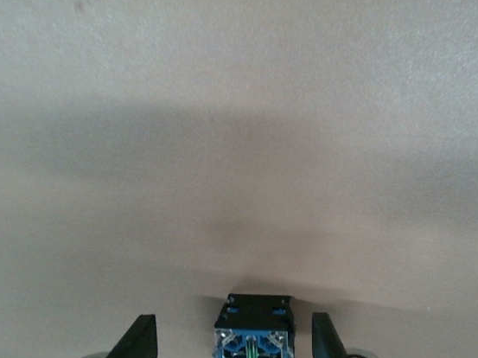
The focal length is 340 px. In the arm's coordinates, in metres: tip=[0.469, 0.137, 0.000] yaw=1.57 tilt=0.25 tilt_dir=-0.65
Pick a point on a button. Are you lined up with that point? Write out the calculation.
Button: pixel (253, 352)
Spot straight below the gripper: (234, 326)
Gap right in the image: about 0.012 m
Gap up in the image: about 0.000 m
Image right, in the arm's axes = (cos(yaw), sin(yaw)) = (cos(1.57), sin(1.57)) = (0.001, 1.000)
Image up, in the arm's axes = (-sin(yaw), cos(yaw)) = (-1.000, 0.001)
Move = gap right * image right + gap up * image up = 0.012 * (0.001, 1.000) + 0.000 * (-1.000, 0.001) = (0.000, 0.012) m
New position = tip + move = (0.469, 0.137) + (0.000, 0.012) = (0.469, 0.149) m
Distance to move = sqrt(0.000^2 + 0.012^2) = 0.012 m
Lined up (within 0.02 m)? 0.012 < 0.02, so yes
